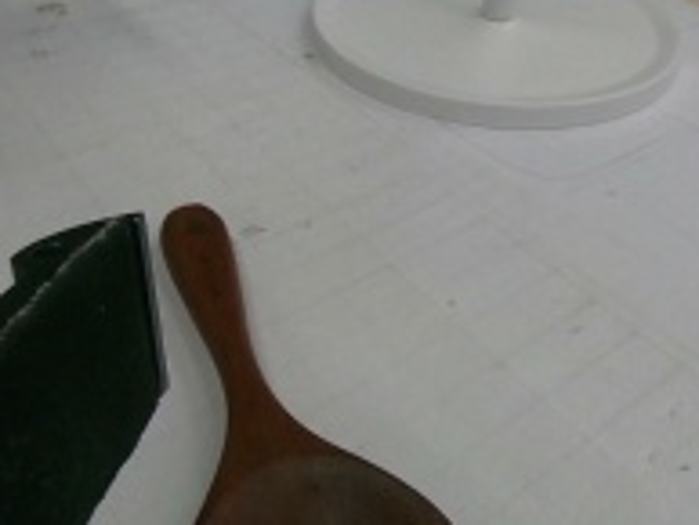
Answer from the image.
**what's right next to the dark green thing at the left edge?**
the handle of a brown wooden spoon is just to the right of it.

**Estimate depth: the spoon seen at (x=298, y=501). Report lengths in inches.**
Close to 8.0 in.

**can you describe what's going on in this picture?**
a brown wooden spoon lies on a white, slightly marked surface, with its bowl cut off at the bottom of the photo. a dark green angular thing pokes in from the left, and a round white base with a thin post stands at the top right.

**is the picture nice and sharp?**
no, it's a bit blurry and grainy

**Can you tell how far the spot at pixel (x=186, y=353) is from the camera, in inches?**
Its depth is about 10.4 in.

